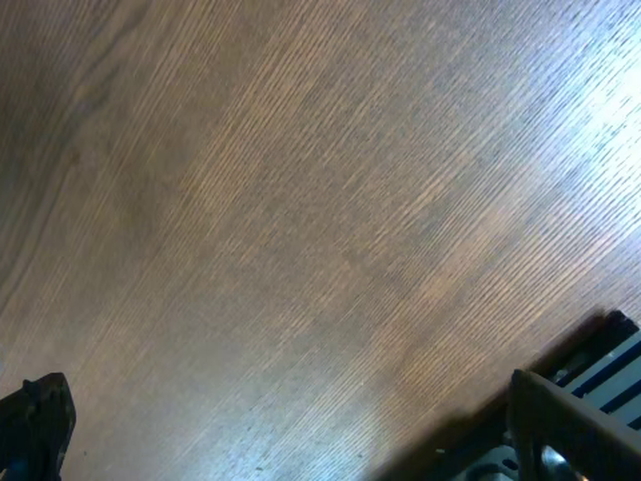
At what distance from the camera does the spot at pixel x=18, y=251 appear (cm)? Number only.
29.1
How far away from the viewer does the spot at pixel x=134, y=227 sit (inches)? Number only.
10.9
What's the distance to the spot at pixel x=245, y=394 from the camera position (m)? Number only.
0.317
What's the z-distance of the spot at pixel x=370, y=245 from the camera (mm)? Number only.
270
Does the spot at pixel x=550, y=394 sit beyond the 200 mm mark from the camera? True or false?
false
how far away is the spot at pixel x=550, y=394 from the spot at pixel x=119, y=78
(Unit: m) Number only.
0.259
